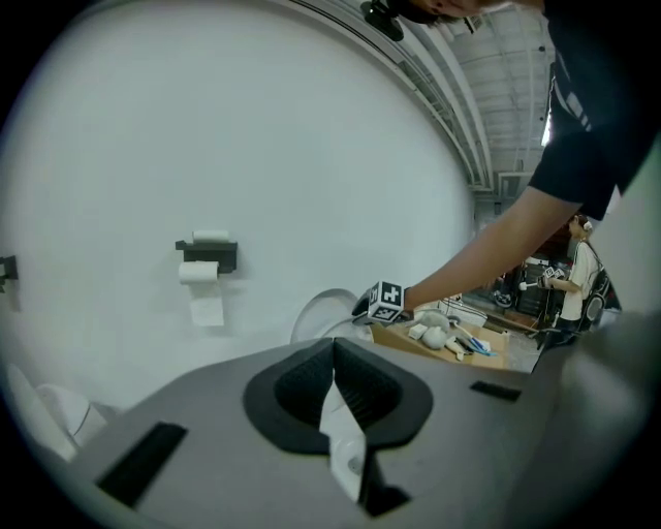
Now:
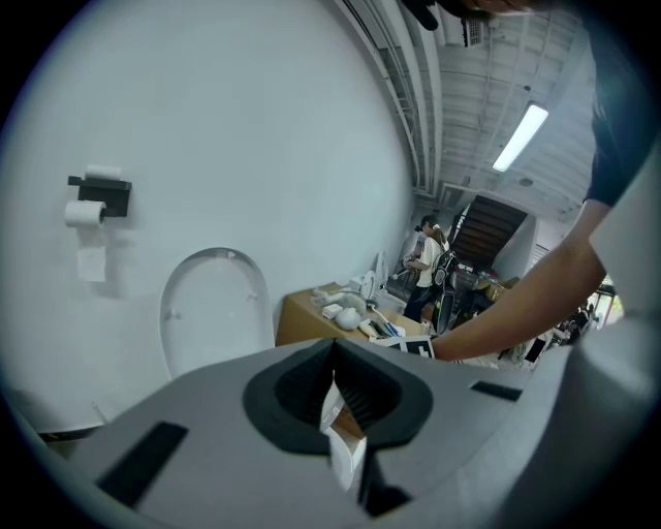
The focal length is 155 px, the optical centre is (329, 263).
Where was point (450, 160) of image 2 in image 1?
[498, 148]
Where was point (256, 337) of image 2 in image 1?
hidden
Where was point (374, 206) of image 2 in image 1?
[437, 217]
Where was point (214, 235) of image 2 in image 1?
[312, 275]
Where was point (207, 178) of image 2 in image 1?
[301, 229]
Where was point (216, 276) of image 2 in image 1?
[326, 312]
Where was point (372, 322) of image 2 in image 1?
[457, 339]
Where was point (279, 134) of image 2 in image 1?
[349, 177]
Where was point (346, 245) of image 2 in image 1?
[418, 262]
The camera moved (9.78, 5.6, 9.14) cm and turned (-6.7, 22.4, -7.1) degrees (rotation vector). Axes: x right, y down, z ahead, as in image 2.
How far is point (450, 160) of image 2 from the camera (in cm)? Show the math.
Match in image 1: (498, 148)
Lens distortion: too large to triangulate
Depth by eye ~ 193.9 cm
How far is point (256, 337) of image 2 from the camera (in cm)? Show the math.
Match in image 1: hidden, so can't triangulate
Depth by eye ~ 52.5 cm
